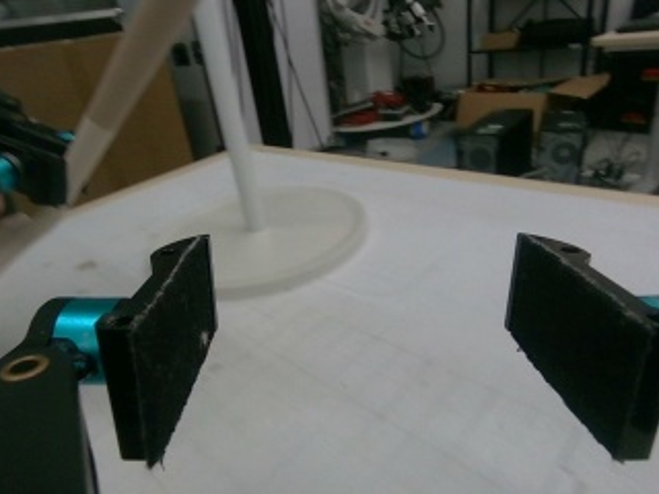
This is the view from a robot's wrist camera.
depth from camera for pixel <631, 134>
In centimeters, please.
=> It's about 228.8cm away.
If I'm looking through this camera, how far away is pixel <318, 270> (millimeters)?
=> That's 354mm.
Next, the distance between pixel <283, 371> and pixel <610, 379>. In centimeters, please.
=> ~21.3cm
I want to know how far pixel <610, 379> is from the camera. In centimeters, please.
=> Depth: 7.3cm.
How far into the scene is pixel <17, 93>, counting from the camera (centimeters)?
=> About 145.1cm.
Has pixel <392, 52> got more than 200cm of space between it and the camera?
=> yes
